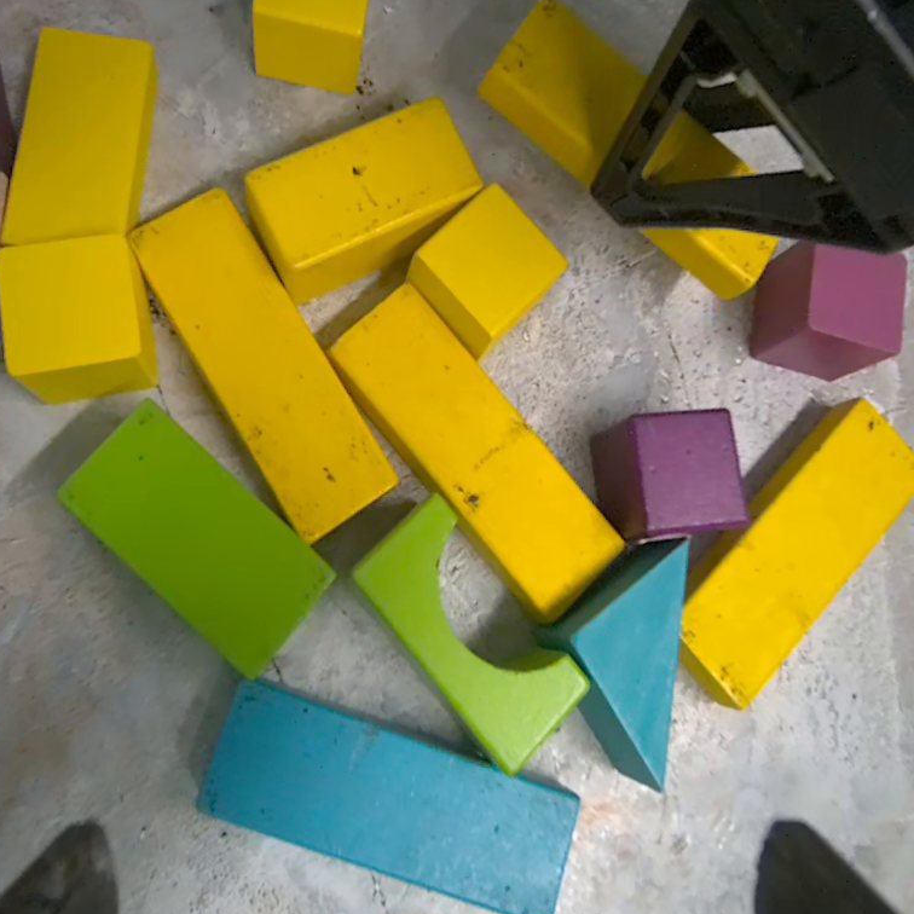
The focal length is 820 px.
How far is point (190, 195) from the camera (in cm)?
23.4
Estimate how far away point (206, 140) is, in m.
0.238
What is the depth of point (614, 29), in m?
0.269
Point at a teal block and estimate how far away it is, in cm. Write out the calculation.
Position in the image: (333, 785)
Opposite edges: (217, 742), (566, 863)
Size in pixels = √((566 − 217)² + (863 − 742)²) = 369 px
Physical size ≈ 8.9 cm
Depth = focal length × physical size / size in pixels = 820 × 8.9 / 369 = 19.8 cm
